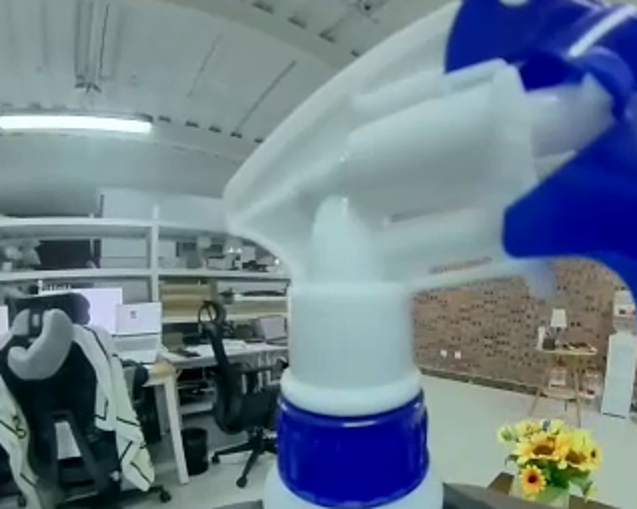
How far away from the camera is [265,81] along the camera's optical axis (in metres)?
2.378

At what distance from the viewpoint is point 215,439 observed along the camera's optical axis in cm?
198.0

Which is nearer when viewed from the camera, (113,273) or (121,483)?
(121,483)

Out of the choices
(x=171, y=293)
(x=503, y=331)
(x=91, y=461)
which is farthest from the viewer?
(x=503, y=331)

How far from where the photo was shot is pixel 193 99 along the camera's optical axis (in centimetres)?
251.0

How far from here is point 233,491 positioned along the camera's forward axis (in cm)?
134.2

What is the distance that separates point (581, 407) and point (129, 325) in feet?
13.972

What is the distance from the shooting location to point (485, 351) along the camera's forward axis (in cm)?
347.7

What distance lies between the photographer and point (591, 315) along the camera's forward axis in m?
2.550

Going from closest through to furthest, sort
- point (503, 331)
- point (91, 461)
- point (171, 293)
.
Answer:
point (91, 461) → point (171, 293) → point (503, 331)

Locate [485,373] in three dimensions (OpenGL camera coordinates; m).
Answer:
(2.222, -1.480, -3.399)

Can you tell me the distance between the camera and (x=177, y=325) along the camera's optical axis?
271.6cm

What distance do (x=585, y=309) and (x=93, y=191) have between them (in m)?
5.439

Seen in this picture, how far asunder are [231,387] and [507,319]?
3.429 metres

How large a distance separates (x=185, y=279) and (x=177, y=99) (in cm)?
153.9

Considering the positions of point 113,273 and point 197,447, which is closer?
point 197,447

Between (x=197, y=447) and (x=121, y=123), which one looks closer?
(x=197, y=447)

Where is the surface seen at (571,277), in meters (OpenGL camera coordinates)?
(2.845, -0.086, -2.804)

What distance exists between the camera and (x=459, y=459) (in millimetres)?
1612

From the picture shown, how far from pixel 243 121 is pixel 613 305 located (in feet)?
13.459

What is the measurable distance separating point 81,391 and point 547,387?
3931 millimetres

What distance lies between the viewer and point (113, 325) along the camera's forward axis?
6.093 feet

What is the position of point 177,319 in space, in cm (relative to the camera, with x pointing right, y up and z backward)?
(-119.2, -49.6, -240.6)
